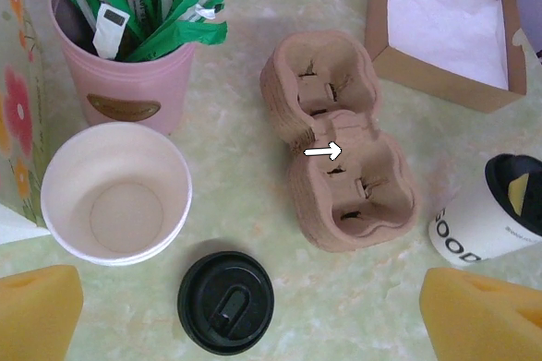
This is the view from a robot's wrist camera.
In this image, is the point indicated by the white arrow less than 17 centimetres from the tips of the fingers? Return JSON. {"result": false}
